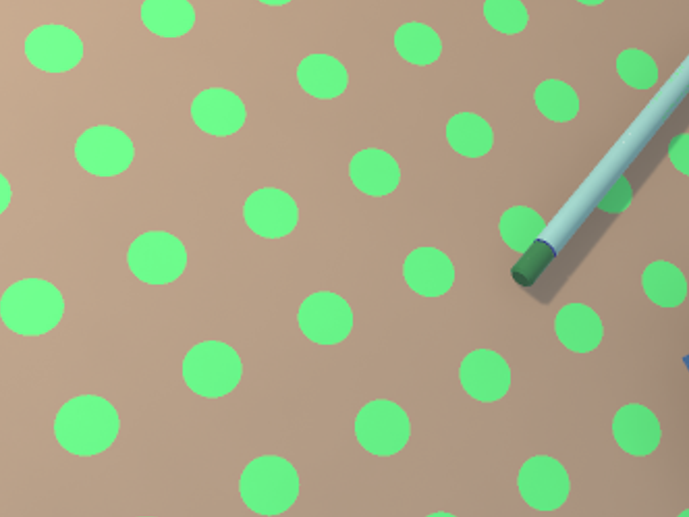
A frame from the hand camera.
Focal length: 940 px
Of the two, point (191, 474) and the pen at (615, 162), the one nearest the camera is point (191, 474).
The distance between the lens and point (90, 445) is 0.245 meters.
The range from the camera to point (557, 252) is 0.284 meters.
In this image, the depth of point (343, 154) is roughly 0.288 meters.
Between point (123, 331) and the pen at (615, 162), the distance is 0.160 meters.
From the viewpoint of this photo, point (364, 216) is 0.282 meters away.
